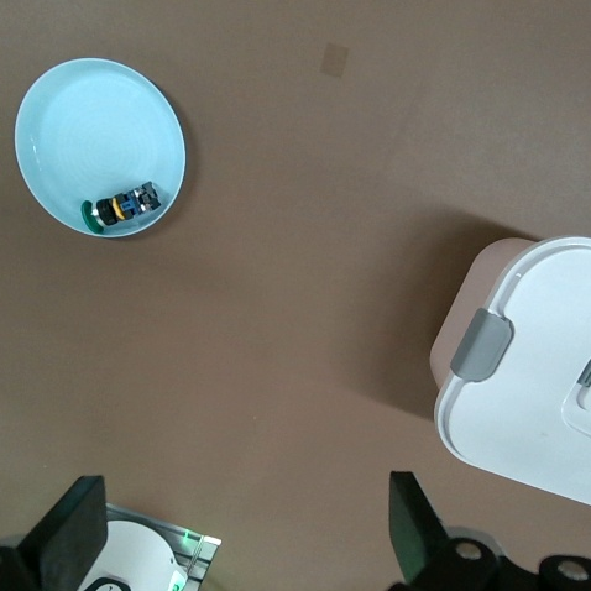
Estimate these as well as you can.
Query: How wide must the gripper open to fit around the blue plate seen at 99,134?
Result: 18.3 cm
